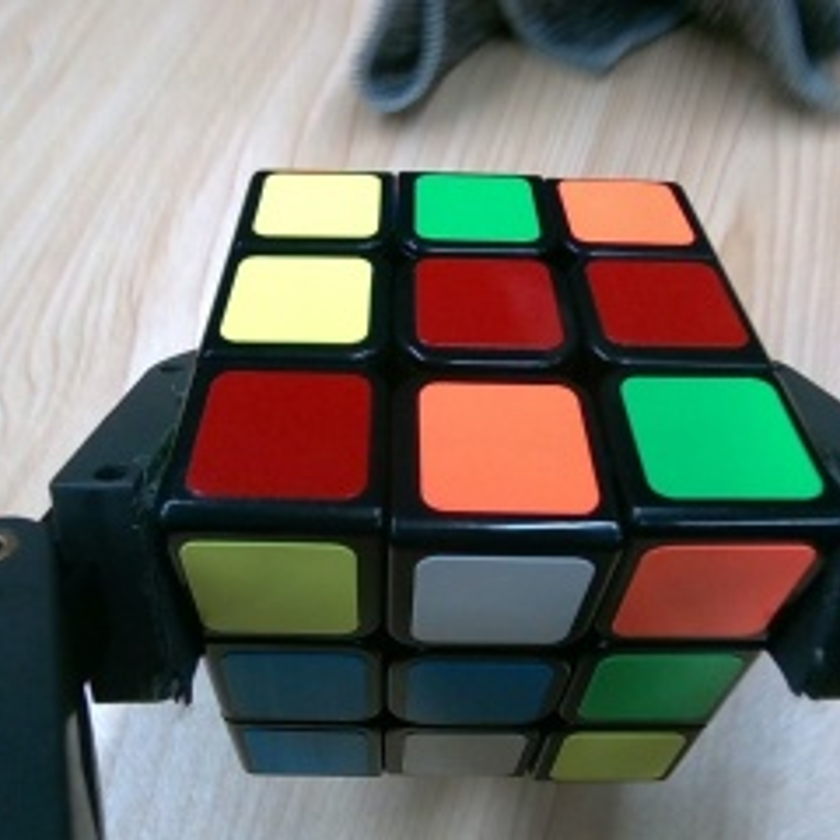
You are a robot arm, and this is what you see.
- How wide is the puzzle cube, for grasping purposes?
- Edge to edge, the puzzle cube spans 6.2 cm.
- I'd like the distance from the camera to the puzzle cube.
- The estimated depth of the puzzle cube from the camera is 7.5 cm.
